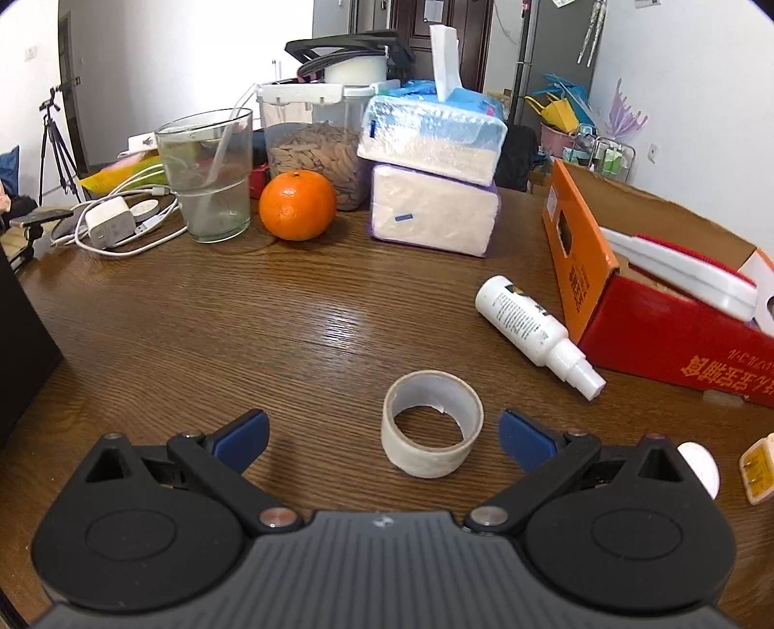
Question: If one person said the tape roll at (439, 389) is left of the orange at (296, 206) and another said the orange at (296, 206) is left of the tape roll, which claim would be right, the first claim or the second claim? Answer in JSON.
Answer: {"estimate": "the second claim"}

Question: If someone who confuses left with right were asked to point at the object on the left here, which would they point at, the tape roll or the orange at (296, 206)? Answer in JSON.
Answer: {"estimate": "the tape roll"}

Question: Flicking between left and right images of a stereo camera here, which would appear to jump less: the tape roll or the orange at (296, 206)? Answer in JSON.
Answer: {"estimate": "the orange"}

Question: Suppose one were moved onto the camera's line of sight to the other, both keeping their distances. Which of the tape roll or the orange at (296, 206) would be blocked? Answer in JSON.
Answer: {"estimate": "the orange"}

